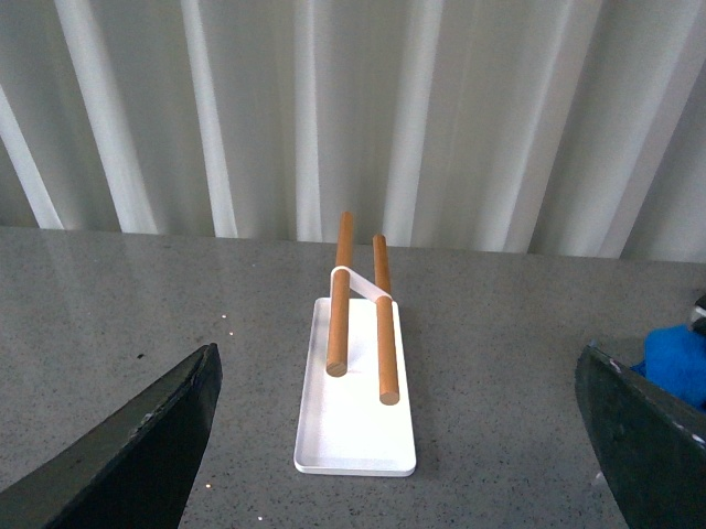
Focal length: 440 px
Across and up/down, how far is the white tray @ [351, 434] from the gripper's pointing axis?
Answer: Go 0.01 m to the left and 0.27 m down.
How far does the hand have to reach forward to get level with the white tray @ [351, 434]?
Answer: Looks like 0.20 m.
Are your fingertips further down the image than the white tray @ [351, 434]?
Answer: No.
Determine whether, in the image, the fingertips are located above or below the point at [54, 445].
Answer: In the image, the fingertips are above the point at [54, 445].
